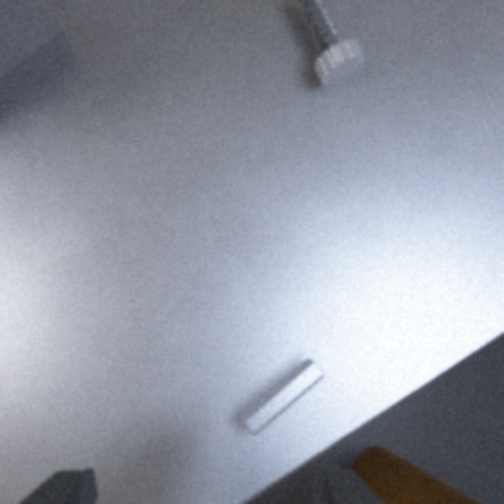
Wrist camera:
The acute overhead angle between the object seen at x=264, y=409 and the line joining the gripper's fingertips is 38°.
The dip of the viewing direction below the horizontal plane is 77°.
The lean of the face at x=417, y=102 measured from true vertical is 90°.
